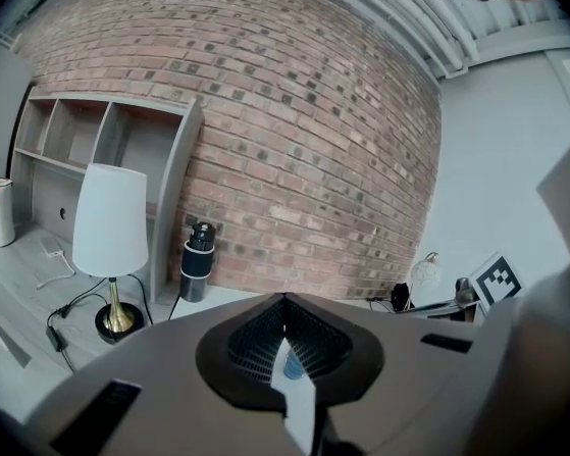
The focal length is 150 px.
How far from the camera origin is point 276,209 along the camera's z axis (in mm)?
548

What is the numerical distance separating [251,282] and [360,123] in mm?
817

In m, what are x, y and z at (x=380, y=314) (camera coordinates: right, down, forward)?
(0.054, 0.049, 0.073)

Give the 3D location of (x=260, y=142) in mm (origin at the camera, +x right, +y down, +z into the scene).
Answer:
(-82, -289, 474)

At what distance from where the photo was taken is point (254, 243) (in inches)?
21.87

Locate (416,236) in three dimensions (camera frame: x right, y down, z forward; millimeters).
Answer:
(879, 62, 855)

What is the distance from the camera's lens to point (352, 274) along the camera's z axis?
741mm

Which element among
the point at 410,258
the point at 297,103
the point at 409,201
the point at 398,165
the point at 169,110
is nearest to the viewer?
the point at 169,110

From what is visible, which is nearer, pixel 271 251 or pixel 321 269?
pixel 271 251

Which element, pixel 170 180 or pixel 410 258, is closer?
pixel 170 180

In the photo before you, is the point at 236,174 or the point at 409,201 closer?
the point at 236,174

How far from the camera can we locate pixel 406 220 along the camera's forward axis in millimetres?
780

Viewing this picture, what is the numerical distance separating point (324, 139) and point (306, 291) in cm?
65.1

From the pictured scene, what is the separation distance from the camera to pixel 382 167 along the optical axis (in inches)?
25.31

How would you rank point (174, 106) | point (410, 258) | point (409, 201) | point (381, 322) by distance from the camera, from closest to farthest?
point (381, 322)
point (174, 106)
point (409, 201)
point (410, 258)

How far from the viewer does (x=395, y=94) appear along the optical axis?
57.5cm

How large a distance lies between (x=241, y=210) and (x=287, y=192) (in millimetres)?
174

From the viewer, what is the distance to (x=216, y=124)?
0.420 m

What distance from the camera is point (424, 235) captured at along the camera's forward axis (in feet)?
2.843

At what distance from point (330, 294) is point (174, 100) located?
40.87 inches

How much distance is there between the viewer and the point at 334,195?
60.1cm

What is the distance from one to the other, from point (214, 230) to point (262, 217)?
0.174m

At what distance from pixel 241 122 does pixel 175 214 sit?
0.378m
